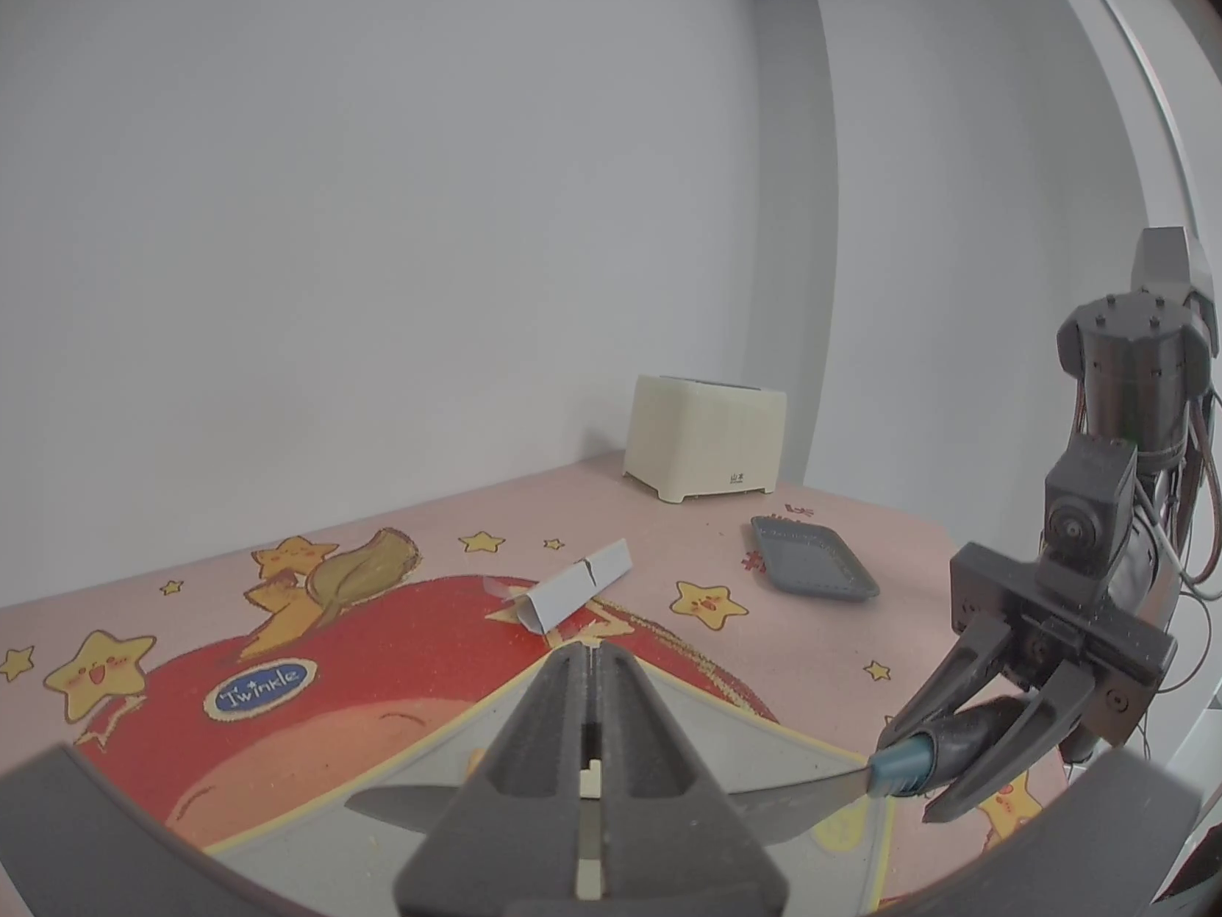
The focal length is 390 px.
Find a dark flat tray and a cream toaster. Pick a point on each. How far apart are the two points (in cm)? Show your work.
Dark flat tray: at (812, 579), depth ≈ 31.5 cm
Cream toaster: at (702, 437), depth ≈ 48.7 cm
Offset in the image plane ≈ 14.9 cm
Depth offset = 48.7 - 31.5 = 17.2 cm
Total distance = √(offset in the image plane² + depth offset²) = √(14.9² + 17.2²) = 22.8 cm
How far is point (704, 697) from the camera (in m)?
0.18
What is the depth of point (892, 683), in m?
0.19
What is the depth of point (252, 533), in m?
0.26
